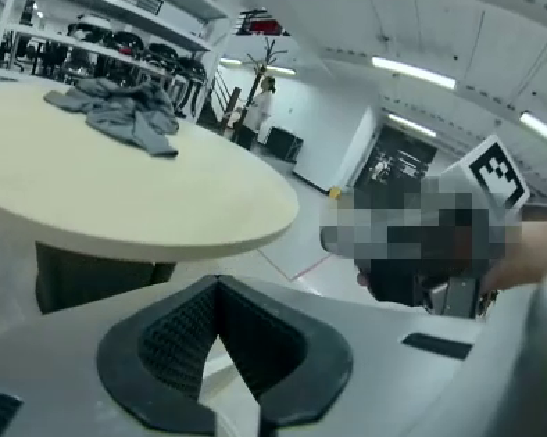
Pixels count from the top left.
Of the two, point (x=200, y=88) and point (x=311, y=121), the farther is point (x=311, y=121).
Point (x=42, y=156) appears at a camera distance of 0.14 metres.
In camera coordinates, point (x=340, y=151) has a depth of 4.84 metres.
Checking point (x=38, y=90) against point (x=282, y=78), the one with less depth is point (x=38, y=90).
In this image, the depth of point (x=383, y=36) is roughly 2.34 metres.
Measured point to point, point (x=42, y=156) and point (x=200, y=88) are 2.04 metres apart.
